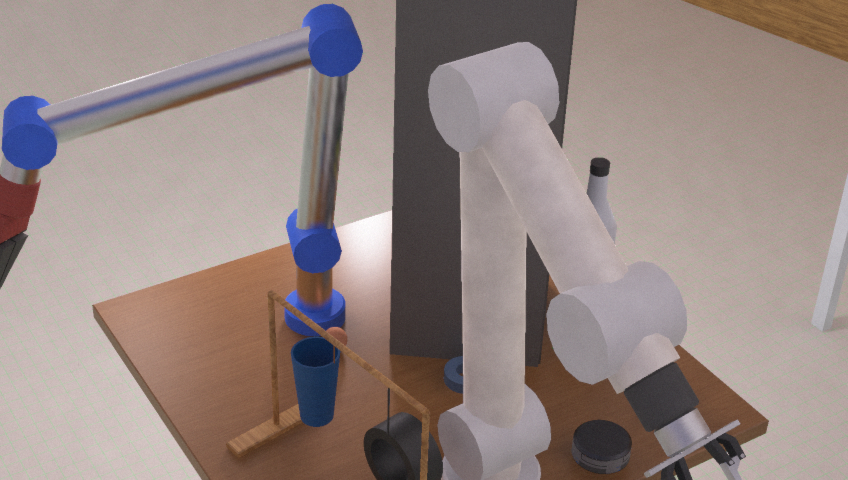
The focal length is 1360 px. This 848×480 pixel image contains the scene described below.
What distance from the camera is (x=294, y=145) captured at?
168.41 inches

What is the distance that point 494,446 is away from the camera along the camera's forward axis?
1.82m

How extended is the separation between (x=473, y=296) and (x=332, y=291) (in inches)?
20.55

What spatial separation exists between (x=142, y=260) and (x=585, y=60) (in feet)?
6.04

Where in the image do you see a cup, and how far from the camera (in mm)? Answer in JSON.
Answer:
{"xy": [315, 379], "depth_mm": 1816}

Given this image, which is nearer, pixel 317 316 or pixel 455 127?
pixel 455 127

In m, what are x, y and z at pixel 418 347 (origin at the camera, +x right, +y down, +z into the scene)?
(-0.009, 0.170, 2.156)

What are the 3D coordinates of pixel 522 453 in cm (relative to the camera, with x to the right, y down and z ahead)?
(13.4, 29.0, 185.0)

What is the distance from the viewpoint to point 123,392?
330.9 cm

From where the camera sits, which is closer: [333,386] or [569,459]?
[333,386]

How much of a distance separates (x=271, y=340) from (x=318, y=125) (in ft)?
1.07

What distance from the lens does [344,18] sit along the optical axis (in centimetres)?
194.1

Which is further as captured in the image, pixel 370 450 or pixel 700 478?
pixel 700 478

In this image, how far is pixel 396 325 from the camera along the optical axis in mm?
2135

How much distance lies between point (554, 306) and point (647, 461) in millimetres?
554

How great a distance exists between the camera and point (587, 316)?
1.48 meters

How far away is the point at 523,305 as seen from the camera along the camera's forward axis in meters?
1.76

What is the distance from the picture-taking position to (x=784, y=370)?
3.45 metres
